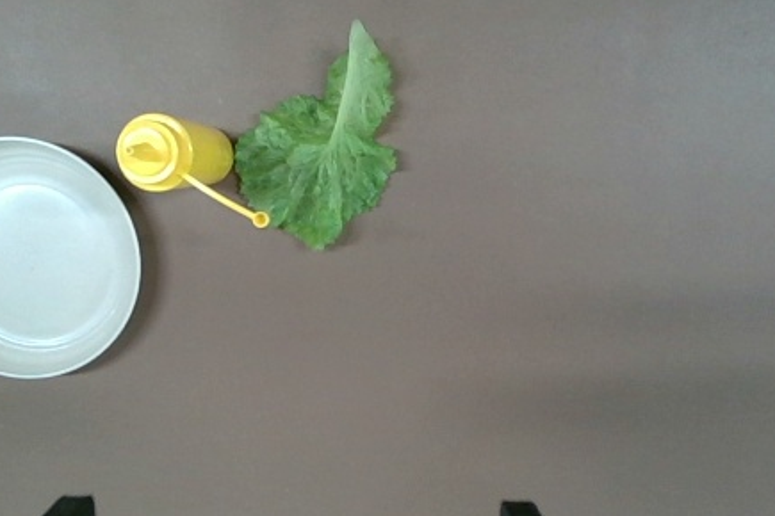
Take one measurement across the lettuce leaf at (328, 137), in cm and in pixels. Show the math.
Actual size: about 10.5 cm
Edge pixels: (289, 98), (382, 192)
Apparent size = sqrt((382 - 289)^2 + (192 - 98)^2) = 132 px
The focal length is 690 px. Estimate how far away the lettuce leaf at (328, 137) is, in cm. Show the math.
Distance = focal length * actual size / apparent size = 690 * 10.5 / 132 = 54.9 cm
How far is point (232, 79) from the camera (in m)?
0.553
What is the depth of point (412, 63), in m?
0.547
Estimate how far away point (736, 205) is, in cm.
55.6
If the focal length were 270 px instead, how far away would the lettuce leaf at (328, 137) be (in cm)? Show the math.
Distance = focal length * actual size / apparent size = 270 * 10.5 / 132 = 21.5 cm
